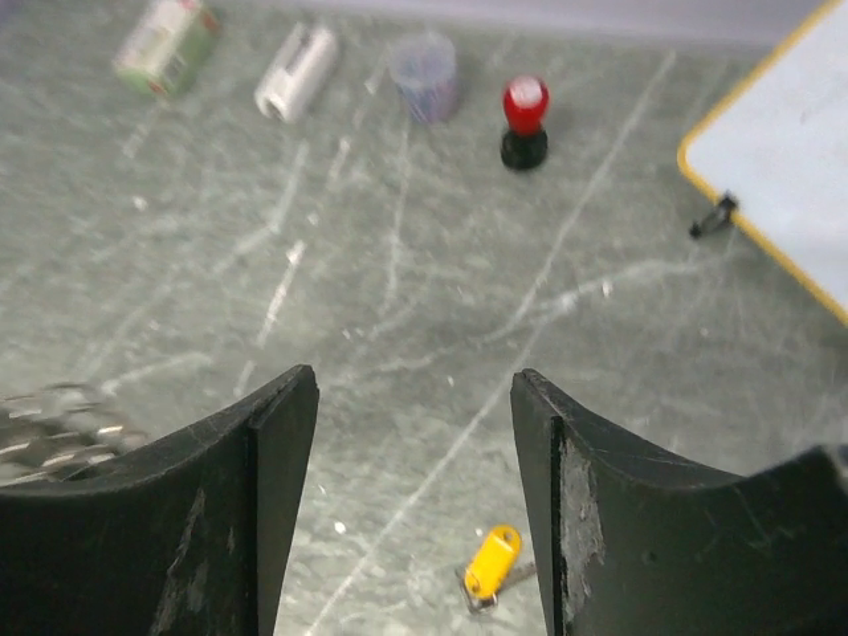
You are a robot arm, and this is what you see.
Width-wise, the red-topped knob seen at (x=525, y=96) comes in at 0.03 metres.
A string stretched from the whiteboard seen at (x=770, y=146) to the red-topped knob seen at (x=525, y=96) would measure 0.18 metres.
